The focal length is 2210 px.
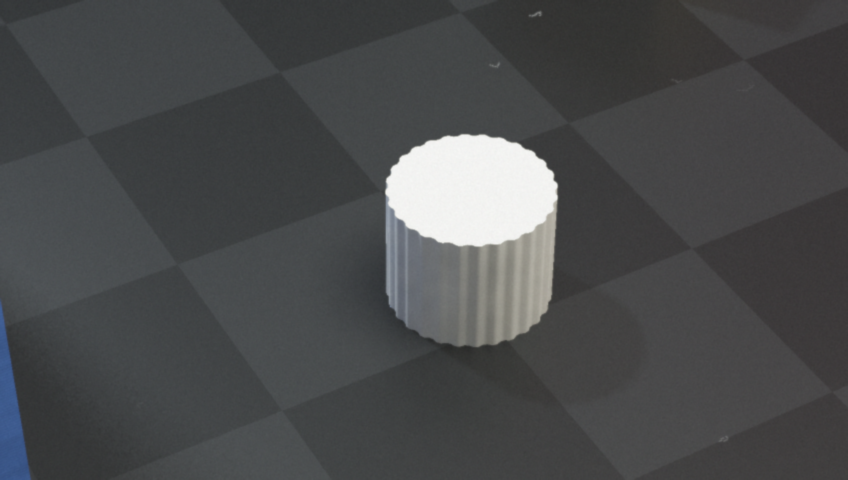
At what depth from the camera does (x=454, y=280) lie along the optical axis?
1.405 feet

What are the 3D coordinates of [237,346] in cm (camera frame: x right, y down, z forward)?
(-3.7, 2.1, 43.9)

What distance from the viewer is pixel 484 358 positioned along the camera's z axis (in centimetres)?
43.7

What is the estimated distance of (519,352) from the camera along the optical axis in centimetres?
43.9

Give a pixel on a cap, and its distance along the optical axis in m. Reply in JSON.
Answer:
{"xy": [470, 239], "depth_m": 0.423}

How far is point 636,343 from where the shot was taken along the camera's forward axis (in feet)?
1.446

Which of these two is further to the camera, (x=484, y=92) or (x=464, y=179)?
(x=484, y=92)

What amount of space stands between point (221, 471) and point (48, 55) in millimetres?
138

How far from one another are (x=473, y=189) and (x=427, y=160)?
13mm

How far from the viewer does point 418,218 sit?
0.427 metres

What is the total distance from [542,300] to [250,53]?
0.108 m

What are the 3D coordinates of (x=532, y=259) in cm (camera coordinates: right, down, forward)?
(2.1, 0.4, 43.1)

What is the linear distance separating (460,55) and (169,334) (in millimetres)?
110

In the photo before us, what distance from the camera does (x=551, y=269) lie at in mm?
444

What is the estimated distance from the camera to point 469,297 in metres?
0.431

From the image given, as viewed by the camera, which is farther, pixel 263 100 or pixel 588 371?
pixel 263 100

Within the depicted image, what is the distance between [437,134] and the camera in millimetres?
490

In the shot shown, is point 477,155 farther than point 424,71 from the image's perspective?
No
